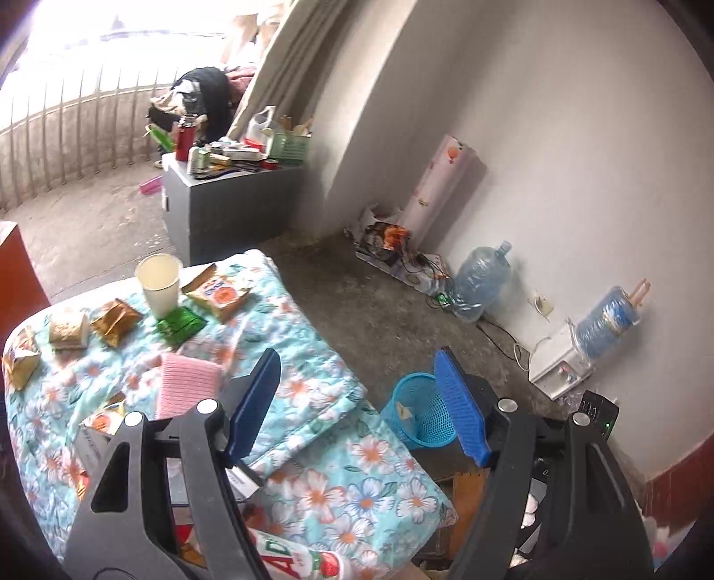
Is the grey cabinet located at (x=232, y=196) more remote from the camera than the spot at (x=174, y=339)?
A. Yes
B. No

A.

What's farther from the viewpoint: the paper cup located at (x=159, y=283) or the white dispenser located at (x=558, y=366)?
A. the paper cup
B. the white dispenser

B.

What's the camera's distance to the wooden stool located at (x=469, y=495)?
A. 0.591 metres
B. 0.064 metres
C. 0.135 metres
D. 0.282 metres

A.

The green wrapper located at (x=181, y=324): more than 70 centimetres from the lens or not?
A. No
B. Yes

A.

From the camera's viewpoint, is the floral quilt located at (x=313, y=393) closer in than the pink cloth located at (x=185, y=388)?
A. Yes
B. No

B.

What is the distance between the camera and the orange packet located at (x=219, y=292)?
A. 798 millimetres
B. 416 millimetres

B.

